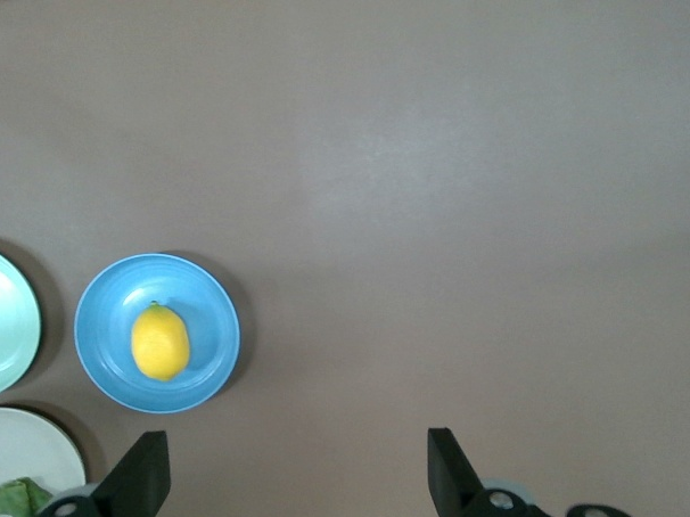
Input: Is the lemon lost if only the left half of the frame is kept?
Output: no
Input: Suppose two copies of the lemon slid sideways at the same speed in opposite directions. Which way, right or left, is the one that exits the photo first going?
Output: left
